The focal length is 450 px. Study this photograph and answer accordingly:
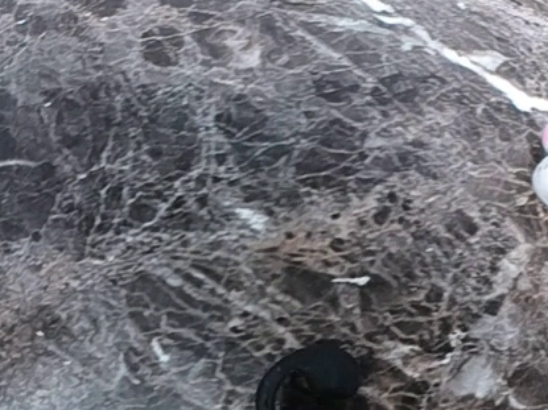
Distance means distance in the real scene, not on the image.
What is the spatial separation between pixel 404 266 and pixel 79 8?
0.14 metres

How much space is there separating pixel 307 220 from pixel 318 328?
0.089ft

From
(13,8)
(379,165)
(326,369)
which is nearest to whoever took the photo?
(326,369)

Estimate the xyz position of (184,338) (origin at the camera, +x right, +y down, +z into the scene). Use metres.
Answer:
(-0.022, 0.032, 0.105)

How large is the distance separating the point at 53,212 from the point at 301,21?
9.6cm

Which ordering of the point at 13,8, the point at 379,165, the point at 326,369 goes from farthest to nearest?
the point at 13,8 > the point at 379,165 > the point at 326,369

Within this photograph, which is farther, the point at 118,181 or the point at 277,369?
the point at 118,181

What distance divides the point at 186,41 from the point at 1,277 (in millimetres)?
92

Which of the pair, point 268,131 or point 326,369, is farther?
point 268,131

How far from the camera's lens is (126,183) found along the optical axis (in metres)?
0.12

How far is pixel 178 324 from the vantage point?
106 mm

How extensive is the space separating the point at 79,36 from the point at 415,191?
0.12m

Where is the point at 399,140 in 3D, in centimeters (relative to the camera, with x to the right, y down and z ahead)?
(3.4, -1.8, 12.0)

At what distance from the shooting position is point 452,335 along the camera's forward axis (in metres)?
0.10

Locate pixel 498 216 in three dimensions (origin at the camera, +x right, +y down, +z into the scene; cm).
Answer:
(6.0, 0.2, 11.1)

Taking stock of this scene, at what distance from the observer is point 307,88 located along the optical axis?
12.8 cm

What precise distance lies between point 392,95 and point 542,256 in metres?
0.06

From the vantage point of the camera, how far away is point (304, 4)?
140mm

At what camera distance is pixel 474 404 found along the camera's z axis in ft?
0.31

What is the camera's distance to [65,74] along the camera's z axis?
137mm

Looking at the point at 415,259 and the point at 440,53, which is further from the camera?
the point at 440,53

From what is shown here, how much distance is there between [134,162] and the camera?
123mm

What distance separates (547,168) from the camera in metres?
0.10
